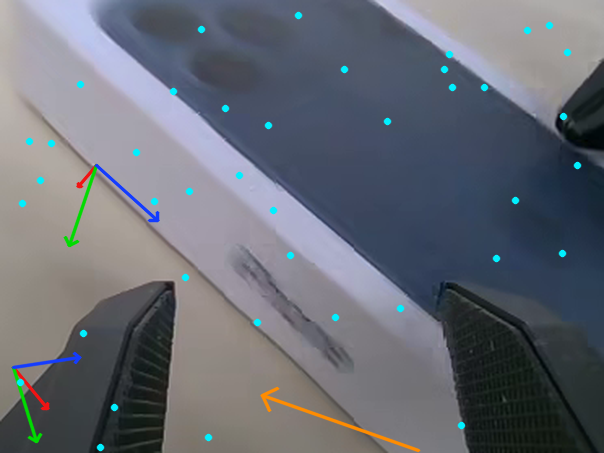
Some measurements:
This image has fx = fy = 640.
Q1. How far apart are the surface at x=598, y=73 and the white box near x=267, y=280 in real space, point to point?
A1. Approximately 95 millimeters.

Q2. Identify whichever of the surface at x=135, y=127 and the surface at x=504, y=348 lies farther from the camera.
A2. The surface at x=135, y=127 is farther.

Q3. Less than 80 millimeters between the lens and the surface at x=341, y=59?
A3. No.

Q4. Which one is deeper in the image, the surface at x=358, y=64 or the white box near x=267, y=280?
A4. The surface at x=358, y=64.

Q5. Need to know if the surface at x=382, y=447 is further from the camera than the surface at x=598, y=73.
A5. No.

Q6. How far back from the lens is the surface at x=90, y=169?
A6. Around 147 millimeters.

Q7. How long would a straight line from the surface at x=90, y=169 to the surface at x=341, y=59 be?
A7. About 68 millimeters.

